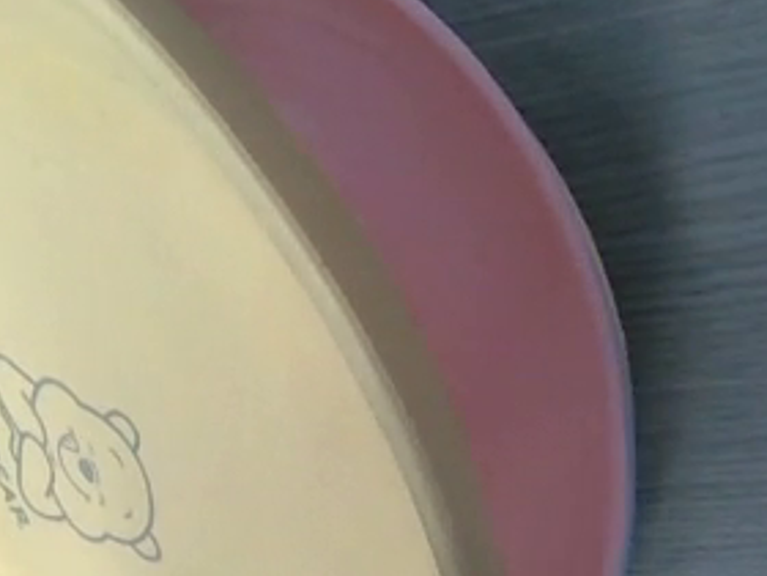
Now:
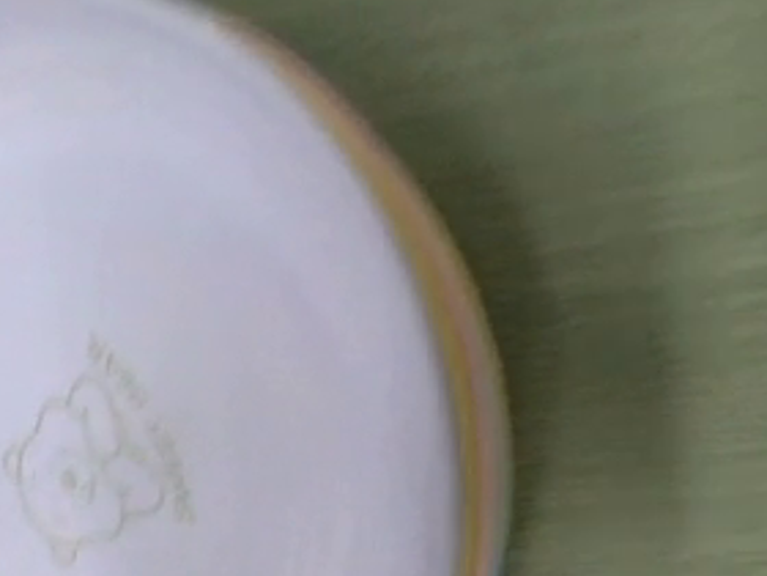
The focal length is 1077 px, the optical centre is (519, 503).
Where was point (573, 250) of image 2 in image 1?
[709, 201]
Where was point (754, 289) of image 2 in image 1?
out of view
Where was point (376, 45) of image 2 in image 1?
out of view
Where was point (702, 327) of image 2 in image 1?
out of view
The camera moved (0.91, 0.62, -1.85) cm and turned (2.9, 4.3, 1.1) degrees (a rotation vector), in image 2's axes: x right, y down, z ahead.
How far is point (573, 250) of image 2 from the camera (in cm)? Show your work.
Match in image 1: (709, 201)
Lens distortion: small
With the camera's turn undone = (709, 201) rotated by (-2.9, -4.3, -1.1) degrees = (620, 259)
Disparity in x = 620 − 573 = 47 px
Pixels from centre = 620 − 519 = 101 px
Depth = (focal length × move right − pixels from centre × move ahead) / disparity = (1077 × 0.91 − 101 × (-1.85)) / 47 = (980.07 − (-186.85)) / 47 = 1166.92 / 47 = 24.8 cm
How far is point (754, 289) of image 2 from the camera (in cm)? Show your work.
Match in image 1: out of view, so can't triangulate
Depth by eye ≈ 23.8 cm
